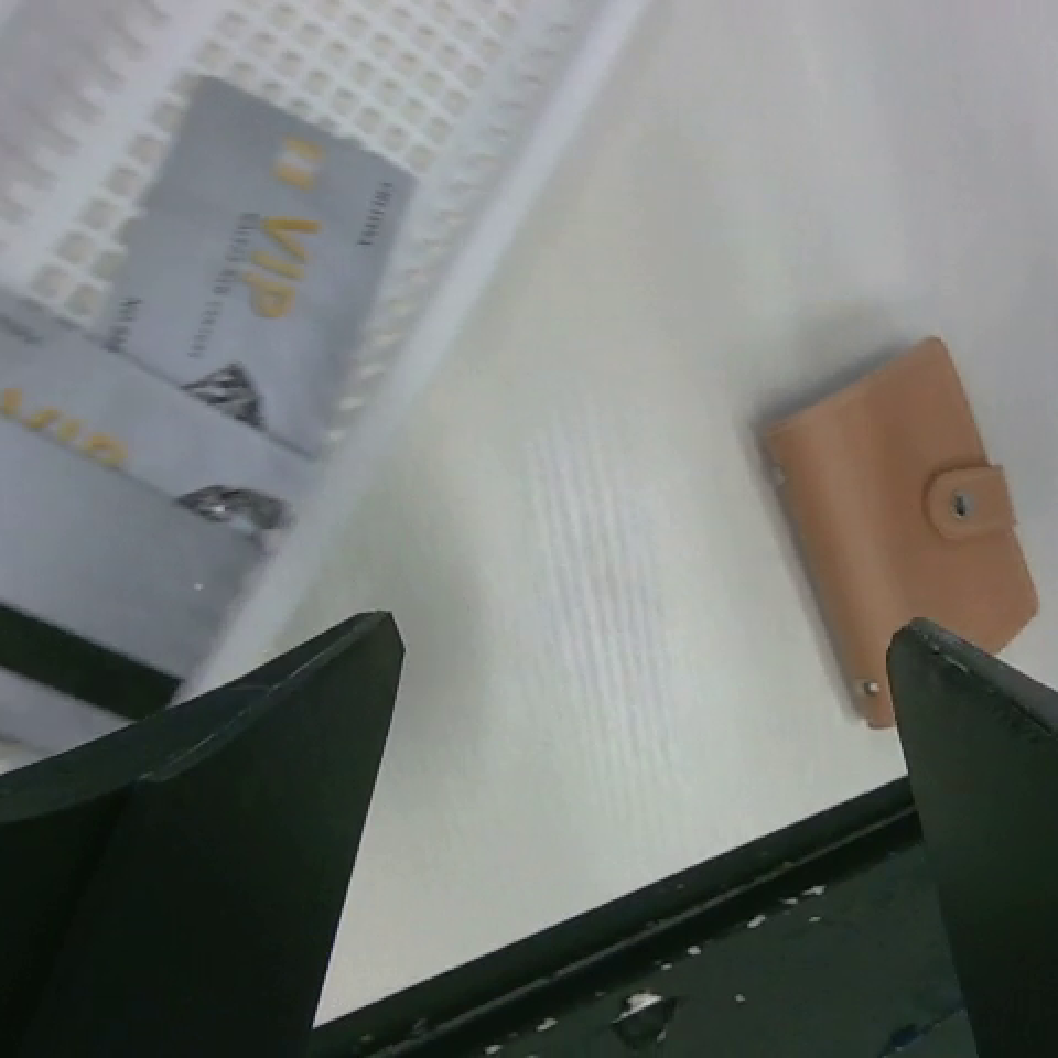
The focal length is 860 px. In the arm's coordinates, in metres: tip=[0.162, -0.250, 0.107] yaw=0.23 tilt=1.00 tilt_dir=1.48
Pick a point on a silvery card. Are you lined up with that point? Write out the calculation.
Silvery card: pixel (261, 236)
Where the gripper would land if lowered straight down: (491, 617)
Offset right in the picture: about -0.060 m
Offset up in the picture: about 0.094 m
Picture right, in the arm's axes = (cos(yaw), sin(yaw)) = (cos(0.23), sin(0.23)) = (0.974, 0.228)
Picture up, in the arm's axes = (-sin(yaw), cos(yaw)) = (-0.228, 0.974)
Move = offset right * picture right + offset up * picture up = -0.060 * (0.974, 0.228) + 0.094 * (-0.228, 0.974) = (-0.080, 0.078) m
Target = tip + move = (0.162, -0.250) + (-0.080, 0.078) = (0.082, -0.172) m
Length of the move = sqrt((-0.080)^2 + 0.078^2) = 0.112 m
Lined up (within 0.02 m)? 0.112 >= 0.02, so no
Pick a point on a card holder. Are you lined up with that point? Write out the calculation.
Card holder: pixel (898, 505)
Where the gripper would land if lowered straight down: (491, 617)
Offset right in the picture: about 0.125 m
Offset up in the picture: about 0.032 m
Picture right, in the arm's axes = (cos(yaw), sin(yaw)) = (cos(0.23), sin(0.23)) = (0.974, 0.228)
Picture up, in the arm's axes = (-sin(yaw), cos(yaw)) = (-0.228, 0.974)
Move = offset right * picture right + offset up * picture up = 0.125 * (0.974, 0.228) + 0.032 * (-0.228, 0.974) = (0.114, 0.060) m
Target = tip + move = (0.162, -0.250) + (0.114, 0.060) = (0.276, -0.190) m
Length of the move = sqrt(0.114^2 + 0.060^2) = 0.129 m
Lined up (within 0.02 m)? 0.129 >= 0.02, so no
